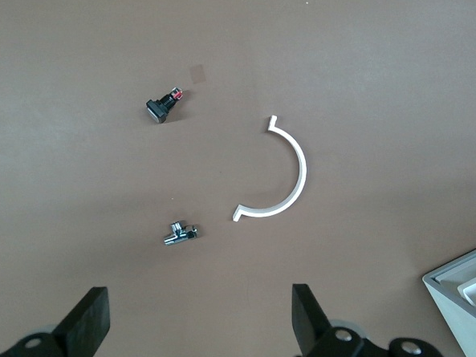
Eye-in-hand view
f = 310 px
the metal fitting at [181, 233] lateral side:
Left.
the metal fitting at [181, 233] camera range:
55.5 cm.
